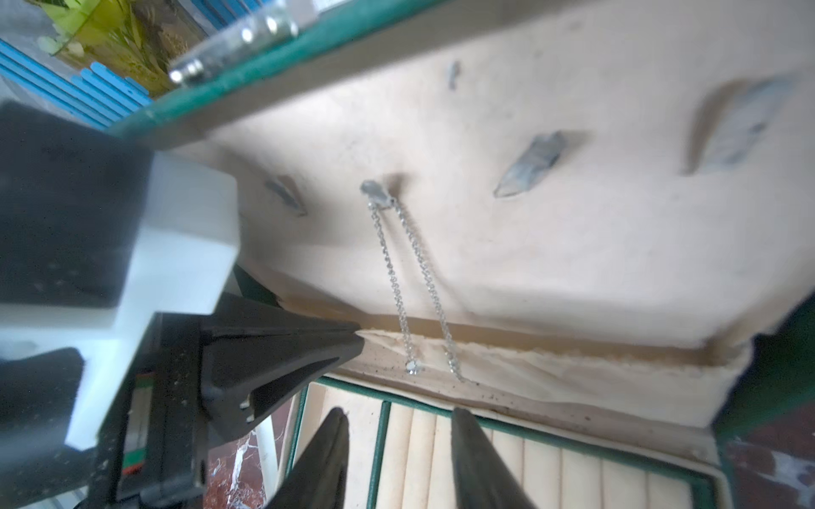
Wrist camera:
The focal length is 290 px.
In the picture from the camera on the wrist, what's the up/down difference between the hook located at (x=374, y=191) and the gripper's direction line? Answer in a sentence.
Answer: Looking through the wrist camera, the vertical separation between the gripper's forward line and the hook located at (x=374, y=191) is 6.4 cm up.
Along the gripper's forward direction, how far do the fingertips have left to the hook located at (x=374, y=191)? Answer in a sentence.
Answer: The forward offset of the hook located at (x=374, y=191) from the gripper's fingertips along the tool axis is 2.8 cm.
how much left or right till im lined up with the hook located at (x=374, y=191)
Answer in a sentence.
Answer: Compared with the fingertips, the hook located at (x=374, y=191) sits off to the side by 0.8 cm left.
